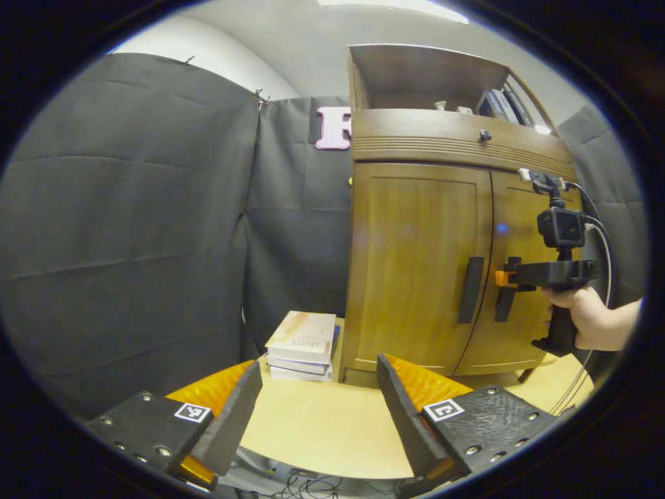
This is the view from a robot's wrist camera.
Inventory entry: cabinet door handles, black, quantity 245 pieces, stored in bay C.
In this picture, how far from the camera is the spot at (335, 394), in centimetres?
52.9cm
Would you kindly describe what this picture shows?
A wide-angle view shows a brown wooden cabinet with two doors, a stack of books beside it, dark fabric hanging behind, and a hand at the right holding a black gripper device near a door handle.
What is the depth value of the small dark knob at (484, 136), in centimetres?
34.6cm
How far is the wooden shoe cabinet at (428, 263) from where the picture was taken, in centimetres?
44.1cm
What is the true 3D distance from the small dark knob at (484, 136) to the wooden shoe cabinet at (428, 263), in centimetres?
36.6cm
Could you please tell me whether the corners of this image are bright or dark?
The corners are dark, with the scene showing inside a rounded fisheye view.
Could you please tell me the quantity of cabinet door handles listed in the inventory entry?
245 pieces
